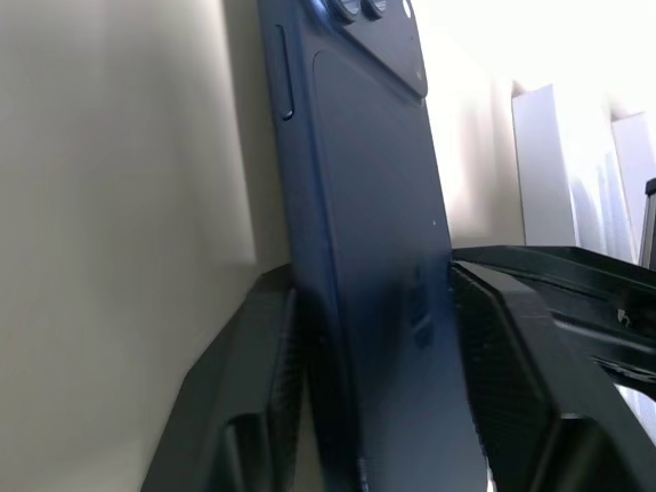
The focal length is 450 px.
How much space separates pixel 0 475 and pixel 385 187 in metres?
0.083

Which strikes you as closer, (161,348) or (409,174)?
(161,348)

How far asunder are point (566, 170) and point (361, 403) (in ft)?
0.550

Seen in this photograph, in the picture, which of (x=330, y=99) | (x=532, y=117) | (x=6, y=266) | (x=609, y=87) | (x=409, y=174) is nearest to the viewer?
(x=6, y=266)

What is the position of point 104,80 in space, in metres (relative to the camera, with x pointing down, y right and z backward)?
(-0.029, -0.039, -0.078)

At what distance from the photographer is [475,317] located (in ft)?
0.259

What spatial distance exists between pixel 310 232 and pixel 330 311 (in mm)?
14

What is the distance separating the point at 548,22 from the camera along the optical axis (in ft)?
0.861

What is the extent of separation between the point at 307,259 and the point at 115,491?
1.87 inches

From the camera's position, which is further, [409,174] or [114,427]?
[409,174]

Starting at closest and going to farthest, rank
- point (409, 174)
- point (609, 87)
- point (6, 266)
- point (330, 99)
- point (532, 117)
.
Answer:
1. point (6, 266)
2. point (330, 99)
3. point (409, 174)
4. point (532, 117)
5. point (609, 87)

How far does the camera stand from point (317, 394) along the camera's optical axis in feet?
0.259

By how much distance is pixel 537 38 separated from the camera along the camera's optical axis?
24.4 cm

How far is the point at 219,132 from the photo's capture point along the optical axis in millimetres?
94

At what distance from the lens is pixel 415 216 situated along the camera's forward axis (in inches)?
4.47

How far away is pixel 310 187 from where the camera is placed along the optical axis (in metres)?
0.080

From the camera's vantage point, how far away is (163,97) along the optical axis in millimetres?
86

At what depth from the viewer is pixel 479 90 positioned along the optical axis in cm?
18.5

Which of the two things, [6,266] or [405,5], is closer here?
[6,266]

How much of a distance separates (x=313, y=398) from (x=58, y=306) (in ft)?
0.143

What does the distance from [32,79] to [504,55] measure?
0.200 m

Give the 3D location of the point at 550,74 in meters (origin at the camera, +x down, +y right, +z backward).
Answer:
(-0.098, 0.127, -0.249)

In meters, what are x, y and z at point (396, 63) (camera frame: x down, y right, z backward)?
(-0.049, 0.018, -0.120)
